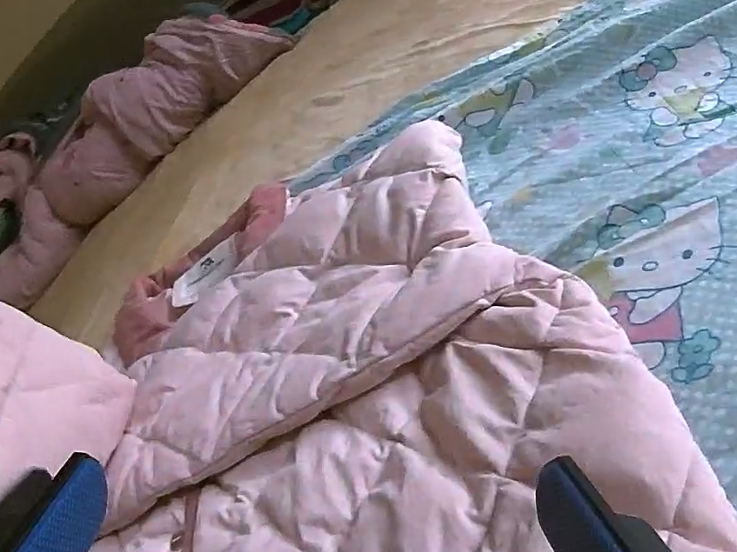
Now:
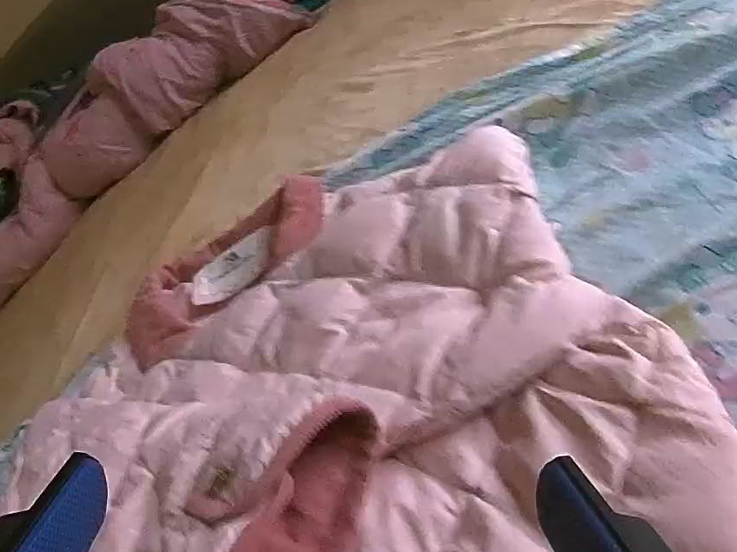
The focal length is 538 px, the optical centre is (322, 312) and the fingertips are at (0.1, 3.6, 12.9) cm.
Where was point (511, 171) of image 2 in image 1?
[437, 157]
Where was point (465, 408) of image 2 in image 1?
[385, 361]
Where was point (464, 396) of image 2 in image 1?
[383, 351]
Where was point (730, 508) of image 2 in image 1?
[629, 432]
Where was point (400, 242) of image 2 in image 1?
[342, 230]
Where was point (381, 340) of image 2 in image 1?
[323, 315]
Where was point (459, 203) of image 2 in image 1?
[391, 189]
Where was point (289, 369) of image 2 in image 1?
[245, 348]
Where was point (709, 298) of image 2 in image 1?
[624, 252]
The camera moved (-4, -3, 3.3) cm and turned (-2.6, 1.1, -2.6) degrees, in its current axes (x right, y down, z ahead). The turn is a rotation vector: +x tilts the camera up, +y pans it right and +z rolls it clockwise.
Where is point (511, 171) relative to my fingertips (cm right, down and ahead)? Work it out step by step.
Same point in image 1: (437, 157)
Lens distortion: too large to triangulate
Estimated depth ≈ 31.4 cm
Right of the camera ≈ 11.8 cm
Down from the camera ≈ -8.8 cm
Offset = (right, down, depth) − fingertips = (11.8, -8.8, 31.4) − (0.1, 3.6, 12.9) = (11.7, -12.4, 18.5) cm
Between the fingers? no
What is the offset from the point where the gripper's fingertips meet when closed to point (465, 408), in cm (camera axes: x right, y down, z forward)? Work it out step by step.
Same point in image 1: (385, 361)
Lens distortion: small
With the camera's turn undone = (385, 361) rotated by (2.6, -1.1, 2.6) degrees = (373, 339)
Disparity in x = 373 − 465 = -92 px
Pixels from centre = 373 − 322 = 51 px
Depth = (focal length × move right − pixels from centre × move ahead) ÷ disparity = (538 × (-4) − 51 × 3.3) ÷ (-92) = (-2152 − 168.3) ÷ (-92) = -2320.3 ÷ (-92) = 25.2 cm
Right of the camera ≈ 7.0 cm
Down from the camera ≈ 4.7 cm
Offset = (right, down, depth) − fingertips = (7.0, 4.7, 25.2) − (0.1, 3.6, 12.9) = (6.9, 1.1, 12.3) cm
Between the fingers? no
